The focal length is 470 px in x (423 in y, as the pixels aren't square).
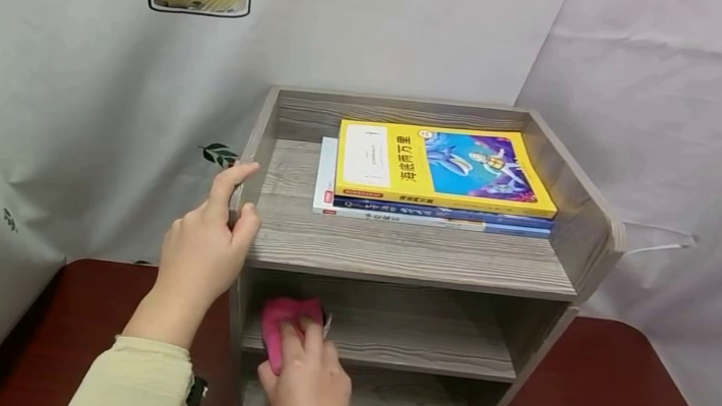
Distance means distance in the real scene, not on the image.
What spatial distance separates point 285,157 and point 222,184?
0.210m

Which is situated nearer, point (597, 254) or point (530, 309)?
point (597, 254)

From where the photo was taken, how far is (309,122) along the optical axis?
59.3 cm

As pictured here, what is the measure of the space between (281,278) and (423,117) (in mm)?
280

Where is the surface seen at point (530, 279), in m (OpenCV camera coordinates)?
(0.153, 0.078, 0.452)

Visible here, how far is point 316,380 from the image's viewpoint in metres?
0.430

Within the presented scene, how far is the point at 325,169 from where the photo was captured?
534 millimetres

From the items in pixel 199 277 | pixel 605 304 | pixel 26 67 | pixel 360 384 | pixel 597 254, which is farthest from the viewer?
pixel 605 304

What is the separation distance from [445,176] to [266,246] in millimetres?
214

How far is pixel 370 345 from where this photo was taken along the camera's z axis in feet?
1.750

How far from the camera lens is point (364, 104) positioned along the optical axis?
56.8 centimetres

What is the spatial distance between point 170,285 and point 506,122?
44.5 centimetres

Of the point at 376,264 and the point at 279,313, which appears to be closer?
the point at 376,264

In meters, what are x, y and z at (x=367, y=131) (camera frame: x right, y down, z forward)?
(0.007, -0.097, 0.575)

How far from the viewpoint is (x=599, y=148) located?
0.637 meters

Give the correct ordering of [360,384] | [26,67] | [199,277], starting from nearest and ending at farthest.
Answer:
[199,277] → [26,67] → [360,384]

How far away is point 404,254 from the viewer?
0.452m

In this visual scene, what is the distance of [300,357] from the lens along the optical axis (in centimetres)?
43.5

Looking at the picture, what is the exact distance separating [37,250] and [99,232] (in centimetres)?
12.7

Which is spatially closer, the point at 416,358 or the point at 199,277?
the point at 199,277

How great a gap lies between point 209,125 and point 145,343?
0.360m

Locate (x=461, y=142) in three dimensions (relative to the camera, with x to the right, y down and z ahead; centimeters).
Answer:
(12.0, -8.1, 58.5)

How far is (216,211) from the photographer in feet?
1.192
